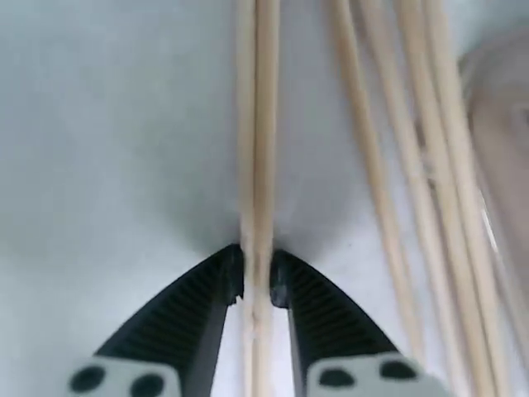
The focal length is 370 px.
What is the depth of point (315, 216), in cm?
13.6
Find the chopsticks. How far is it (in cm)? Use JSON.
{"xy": [265, 123], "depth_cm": 11.8}
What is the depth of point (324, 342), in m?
0.09
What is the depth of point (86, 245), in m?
0.13
